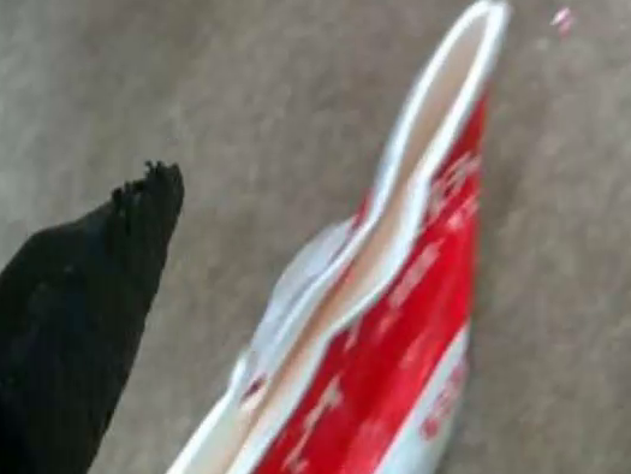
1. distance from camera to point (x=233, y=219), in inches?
The camera is 10.0 in from point (x=233, y=219).
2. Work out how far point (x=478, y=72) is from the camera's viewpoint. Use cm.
Roughly 16.1 cm from the viewpoint.
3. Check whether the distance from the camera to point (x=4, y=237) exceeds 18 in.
no
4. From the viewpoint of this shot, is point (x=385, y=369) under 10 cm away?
no
